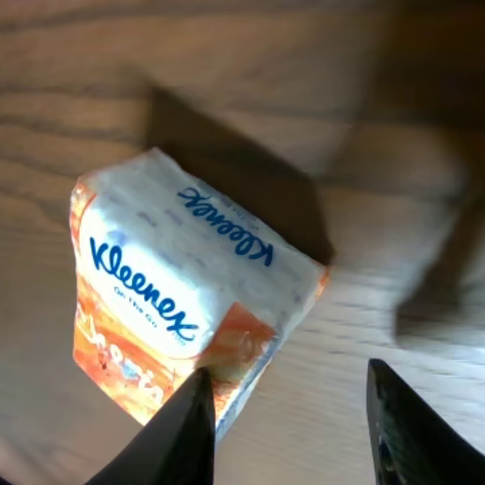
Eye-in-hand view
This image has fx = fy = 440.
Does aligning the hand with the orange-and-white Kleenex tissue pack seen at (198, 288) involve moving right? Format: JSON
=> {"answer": false}
